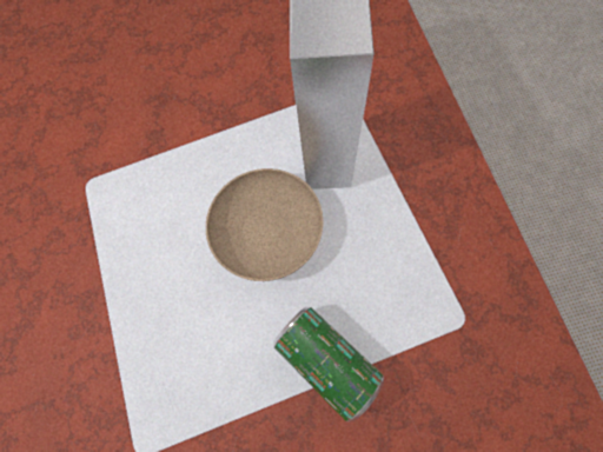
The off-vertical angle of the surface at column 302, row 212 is 60 degrees.
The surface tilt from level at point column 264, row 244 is 0 degrees.
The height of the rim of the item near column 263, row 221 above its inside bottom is 0.039 meters.
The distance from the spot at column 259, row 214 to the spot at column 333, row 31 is 0.278 meters.
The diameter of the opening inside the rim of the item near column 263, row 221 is 0.152 meters.
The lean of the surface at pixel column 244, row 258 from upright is 61 degrees.
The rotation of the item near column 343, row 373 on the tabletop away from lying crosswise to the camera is 43 degrees.
